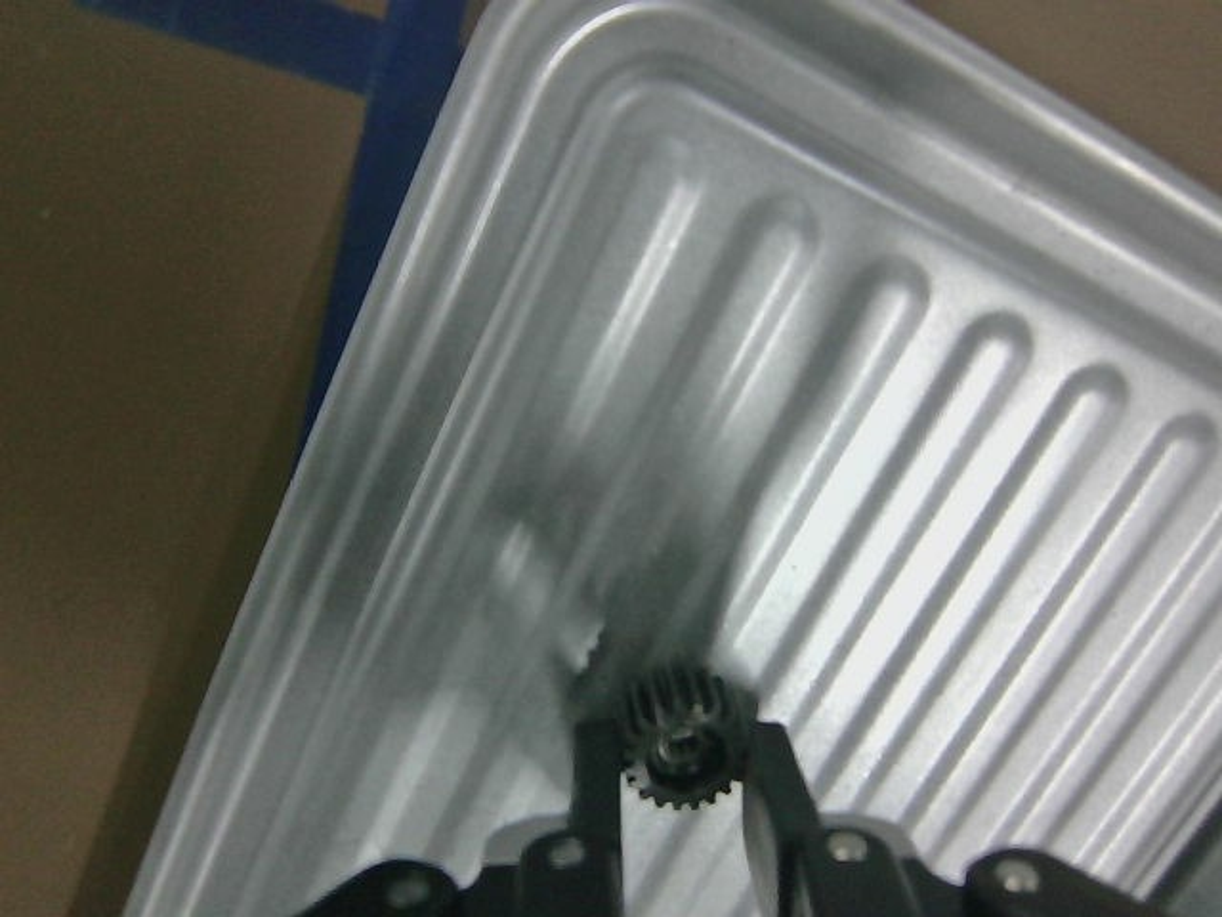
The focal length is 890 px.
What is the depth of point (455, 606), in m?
0.14
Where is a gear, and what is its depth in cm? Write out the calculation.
Position in the image: (680, 721)
Endpoints: (683, 663), (683, 805)
Span in pixels = 805 - 663 = 142 px
Real span ~ 2.3 cm
Distance = focal length * real span / span in pixels = 890 * 2.3 / 142 = 14.4 cm
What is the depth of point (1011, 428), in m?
0.14
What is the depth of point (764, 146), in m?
0.13
